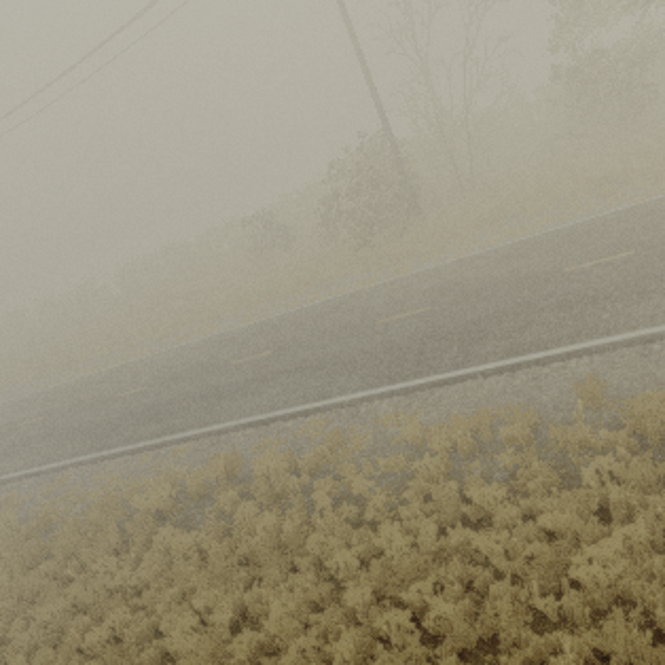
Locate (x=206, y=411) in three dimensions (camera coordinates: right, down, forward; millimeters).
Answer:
(-3460, 2210, 18238)

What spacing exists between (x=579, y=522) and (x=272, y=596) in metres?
4.73

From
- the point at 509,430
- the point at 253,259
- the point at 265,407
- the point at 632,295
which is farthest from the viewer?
the point at 253,259

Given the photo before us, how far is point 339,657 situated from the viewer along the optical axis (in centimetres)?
858

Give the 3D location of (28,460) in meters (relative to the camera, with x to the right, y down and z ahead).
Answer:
(-9.68, 4.12, 20.98)

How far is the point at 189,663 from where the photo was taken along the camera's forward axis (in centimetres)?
934

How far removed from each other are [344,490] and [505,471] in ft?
9.97

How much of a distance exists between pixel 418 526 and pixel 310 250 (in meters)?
20.9

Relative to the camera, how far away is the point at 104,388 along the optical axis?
24.3 m

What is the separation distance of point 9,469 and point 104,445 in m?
4.25

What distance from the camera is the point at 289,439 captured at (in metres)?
15.2

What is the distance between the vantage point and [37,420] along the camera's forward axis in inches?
958

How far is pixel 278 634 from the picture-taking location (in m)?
9.53

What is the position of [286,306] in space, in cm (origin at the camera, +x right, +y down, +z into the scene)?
(-167, -87, 2429)

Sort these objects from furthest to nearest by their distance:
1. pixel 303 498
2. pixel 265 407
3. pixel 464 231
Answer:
pixel 464 231
pixel 265 407
pixel 303 498

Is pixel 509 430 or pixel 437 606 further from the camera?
pixel 509 430

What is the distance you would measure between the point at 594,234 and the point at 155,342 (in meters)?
17.9

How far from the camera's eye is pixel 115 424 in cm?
2040

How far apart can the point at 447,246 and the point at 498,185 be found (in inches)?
195

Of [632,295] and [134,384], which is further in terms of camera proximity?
[134,384]

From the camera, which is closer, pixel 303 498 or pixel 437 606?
pixel 437 606
